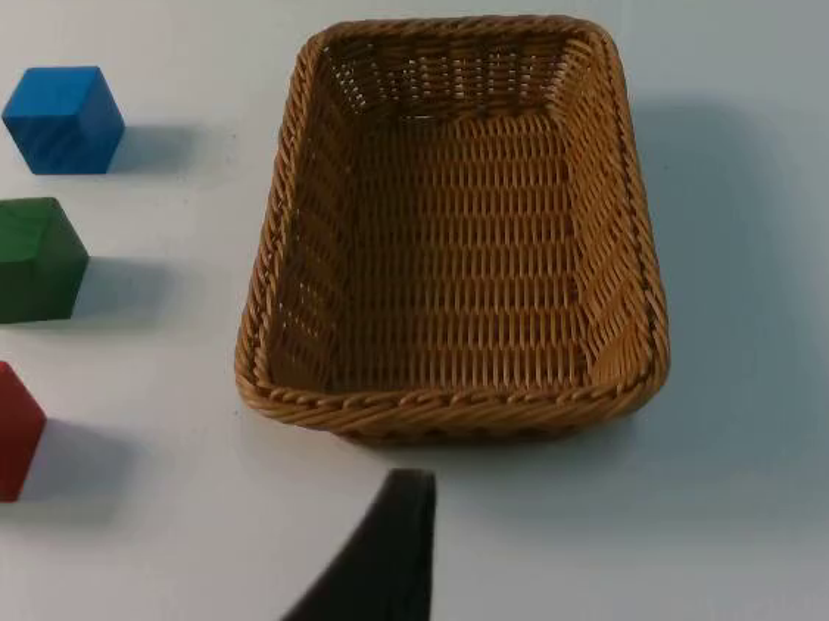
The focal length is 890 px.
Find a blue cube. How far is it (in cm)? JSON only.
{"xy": [64, 118], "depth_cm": 56.7}
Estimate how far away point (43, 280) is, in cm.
49.6
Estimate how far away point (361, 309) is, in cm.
50.9
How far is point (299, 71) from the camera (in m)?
0.56
